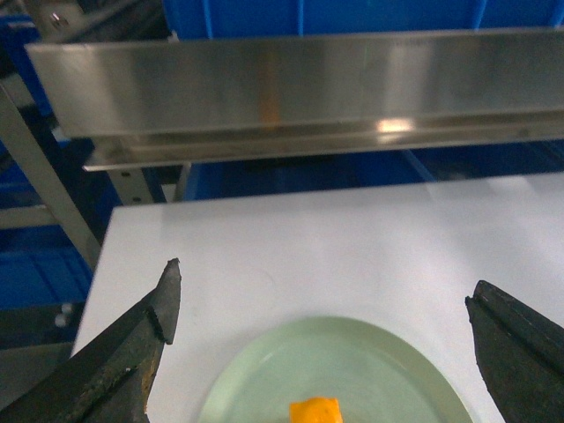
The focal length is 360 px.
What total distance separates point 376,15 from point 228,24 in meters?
0.112

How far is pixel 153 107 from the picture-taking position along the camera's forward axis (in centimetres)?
28.7

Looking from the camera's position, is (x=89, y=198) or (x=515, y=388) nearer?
(x=515, y=388)

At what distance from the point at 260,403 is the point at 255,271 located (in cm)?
11.9

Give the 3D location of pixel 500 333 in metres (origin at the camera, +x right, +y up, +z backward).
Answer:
(0.052, -0.028, -0.087)

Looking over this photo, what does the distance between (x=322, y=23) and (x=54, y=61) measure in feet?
0.661

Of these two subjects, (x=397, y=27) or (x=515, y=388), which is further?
(x=397, y=27)

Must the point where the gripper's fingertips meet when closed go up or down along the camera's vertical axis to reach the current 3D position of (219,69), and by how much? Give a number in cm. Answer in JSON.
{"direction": "up", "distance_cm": 13.8}

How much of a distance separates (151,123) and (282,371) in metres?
0.226

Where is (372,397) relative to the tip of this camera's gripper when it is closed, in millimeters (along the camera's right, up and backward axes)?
(52, -109, -159)

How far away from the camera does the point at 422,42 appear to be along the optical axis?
0.899 ft

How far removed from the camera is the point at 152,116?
291 mm

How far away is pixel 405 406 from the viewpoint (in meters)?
0.254

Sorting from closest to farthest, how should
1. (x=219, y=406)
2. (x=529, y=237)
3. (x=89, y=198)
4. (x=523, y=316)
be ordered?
(x=523, y=316)
(x=219, y=406)
(x=529, y=237)
(x=89, y=198)

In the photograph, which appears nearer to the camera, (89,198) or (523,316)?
(523,316)

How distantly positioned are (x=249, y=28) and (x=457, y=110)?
7.65 inches

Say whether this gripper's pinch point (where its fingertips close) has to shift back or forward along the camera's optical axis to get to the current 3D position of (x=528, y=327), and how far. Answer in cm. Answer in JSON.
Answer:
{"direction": "back", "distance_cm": 2.1}

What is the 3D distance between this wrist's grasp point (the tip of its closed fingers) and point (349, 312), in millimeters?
223

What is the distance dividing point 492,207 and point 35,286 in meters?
0.927

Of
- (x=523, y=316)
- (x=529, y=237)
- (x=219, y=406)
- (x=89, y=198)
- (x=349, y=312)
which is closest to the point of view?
(x=523, y=316)

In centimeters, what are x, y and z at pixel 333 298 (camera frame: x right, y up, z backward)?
(3.9, -7.2, -32.1)

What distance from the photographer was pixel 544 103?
0.323 metres

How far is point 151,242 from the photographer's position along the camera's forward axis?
0.368 m

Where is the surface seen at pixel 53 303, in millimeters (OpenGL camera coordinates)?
(-558, -200, -834)

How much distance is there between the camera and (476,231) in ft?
1.239

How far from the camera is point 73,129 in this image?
293mm

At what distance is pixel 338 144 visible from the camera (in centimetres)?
33.4
